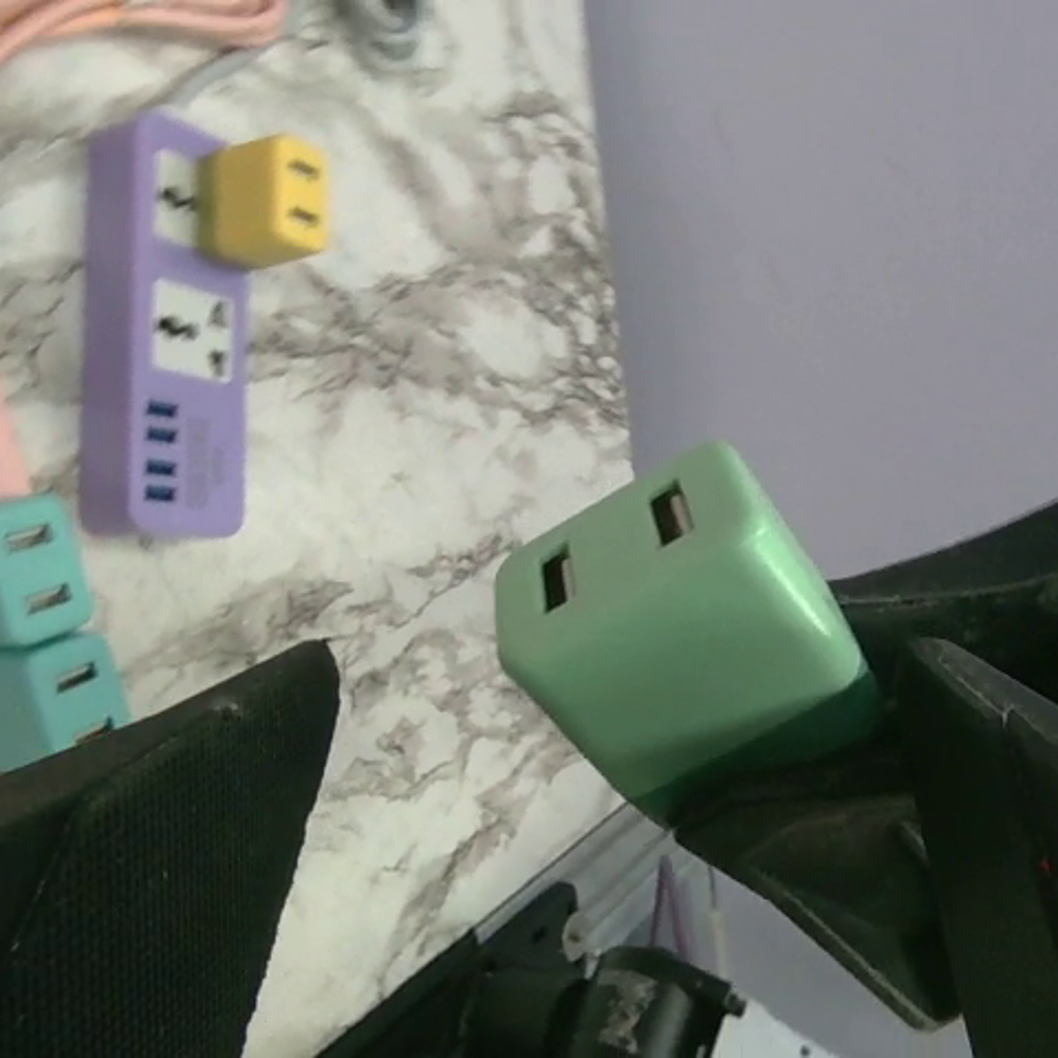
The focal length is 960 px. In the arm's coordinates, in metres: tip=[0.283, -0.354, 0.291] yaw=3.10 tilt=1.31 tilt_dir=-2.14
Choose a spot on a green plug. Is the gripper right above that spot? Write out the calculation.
Green plug: pixel (677, 644)
Where the gripper would land: (616, 659)
Error right in the picture: about -0.022 m (measured parallel to the ground, though from here the point appears right of the landing spot)
Error up in the picture: about 0.002 m
Picture right, in the arm's axes = (cos(yaw), sin(yaw)) = (cos(3.10), sin(3.10)) = (-0.999, 0.042)
Picture up, in the arm's axes = (-sin(yaw), cos(yaw)) = (-0.042, -0.999)
Move = error right * picture right + error up * picture up = -0.022 * (-0.999, 0.042) + 0.002 * (-0.042, -0.999) = (0.022, -0.003) m
Target = tip + move = (0.283, -0.354) + (0.022, -0.003) = (0.305, -0.357) m
Length of the move = sqrt(0.022^2 + (-0.003)^2) = 0.022 m
Lined up (within 0.02 m)? 0.022 >= 0.02, so no
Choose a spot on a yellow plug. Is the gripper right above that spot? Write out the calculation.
Yellow plug: pixel (267, 175)
Where the gripper would land: (616, 659)
Error right in the picture: about 0.096 m (measured parallel to the ground, though from here the point appears left of the landing spot)
Error up in the picture: about 0.173 m
Picture right, in the arm's axes = (cos(yaw), sin(yaw)) = (cos(3.10), sin(3.10)) = (-0.999, 0.042)
Picture up, in the arm's axes = (-sin(yaw), cos(yaw)) = (-0.042, -0.999)
Move = error right * picture right + error up * picture up = 0.096 * (-0.999, 0.042) + 0.173 * (-0.042, -0.999) = (-0.103, -0.169) m
Target = tip + move = (0.283, -0.354) + (-0.103, -0.169) = (0.180, -0.523) m
Length of the move = sqrt((-0.103)^2 + (-0.169)^2) = 0.198 m
Lined up (within 0.02 m)? 0.198 >= 0.02, so no
